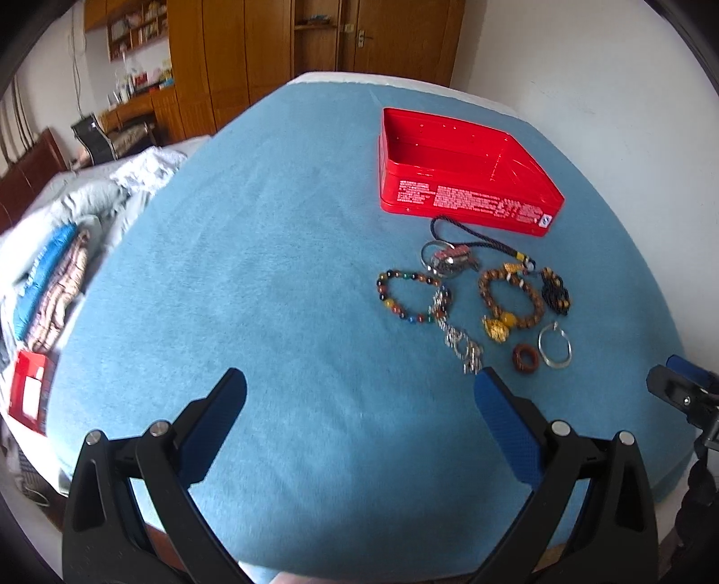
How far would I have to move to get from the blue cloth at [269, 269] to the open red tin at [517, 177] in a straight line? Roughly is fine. The direct distance between the blue cloth at [269, 269] and the open red tin at [517, 177] works out to 17 inches.
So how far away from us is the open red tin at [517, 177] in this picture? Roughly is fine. In camera coordinates, the open red tin at [517, 177] has a depth of 16 inches.
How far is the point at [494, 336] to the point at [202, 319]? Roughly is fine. The real-world distance between the point at [494, 336] and the point at [202, 319] is approximately 10 inches.
